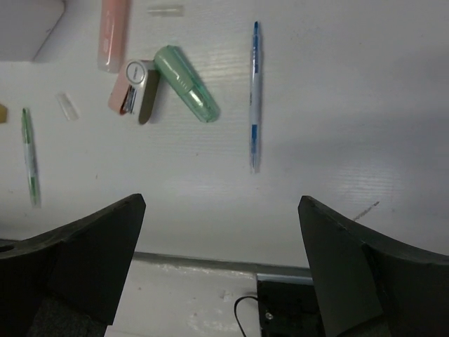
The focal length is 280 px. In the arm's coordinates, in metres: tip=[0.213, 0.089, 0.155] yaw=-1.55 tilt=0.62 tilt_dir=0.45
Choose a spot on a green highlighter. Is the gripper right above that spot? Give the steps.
Green highlighter: at (172, 63)
Where the gripper would land: (265, 142)
Error right in the picture: about -0.092 m
Error up in the picture: about 0.076 m
Picture right, in the arm's axes = (cos(yaw), sin(yaw)) = (cos(-1.55), sin(-1.55)) = (0.021, -1.000)
Picture up, in the arm's axes = (-sin(yaw), cos(yaw)) = (1.000, 0.021)
Move = error right * picture right + error up * picture up = -0.092 * (0.021, -1.000) + 0.076 * (1.000, 0.021) = (0.074, 0.094) m
Target = tip + move = (0.213, 0.089) + (0.074, 0.094) = (0.287, 0.183) m
Length of the move = sqrt(0.074^2 + 0.094^2) = 0.120 m
Lined up (within 0.02 m)? 0.120 >= 0.02, so no
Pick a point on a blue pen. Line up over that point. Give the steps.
Blue pen: at (256, 60)
Where the gripper would land: (265, 142)
Error right in the picture: about -0.012 m
Error up in the picture: about 0.079 m
Picture right, in the arm's axes = (cos(yaw), sin(yaw)) = (cos(-1.55), sin(-1.55)) = (0.021, -1.000)
Picture up, in the arm's axes = (-sin(yaw), cos(yaw)) = (1.000, 0.021)
Move = error right * picture right + error up * picture up = -0.012 * (0.021, -1.000) + 0.079 * (1.000, 0.021) = (0.079, 0.014) m
Target = tip + move = (0.213, 0.089) + (0.079, 0.014) = (0.292, 0.103) m
Length of the move = sqrt(0.079^2 + 0.014^2) = 0.080 m
Lined up to begin with (within 0.02 m)? 0.080 >= 0.02, so no
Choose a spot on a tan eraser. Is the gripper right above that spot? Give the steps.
Tan eraser: at (3, 111)
Where the gripper would land: (265, 142)
Error right in the picture: about -0.343 m
Error up in the picture: about 0.020 m
Picture right, in the arm's axes = (cos(yaw), sin(yaw)) = (cos(-1.55), sin(-1.55)) = (0.021, -1.000)
Picture up, in the arm's axes = (-sin(yaw), cos(yaw)) = (1.000, 0.021)
Move = error right * picture right + error up * picture up = -0.343 * (0.021, -1.000) + 0.020 * (1.000, 0.021) = (0.013, 0.343) m
Target = tip + move = (0.213, 0.089) + (0.013, 0.343) = (0.226, 0.432) m
Length of the move = sqrt(0.013^2 + 0.343^2) = 0.343 m
Lined up (within 0.02 m)? 0.343 >= 0.02, so no
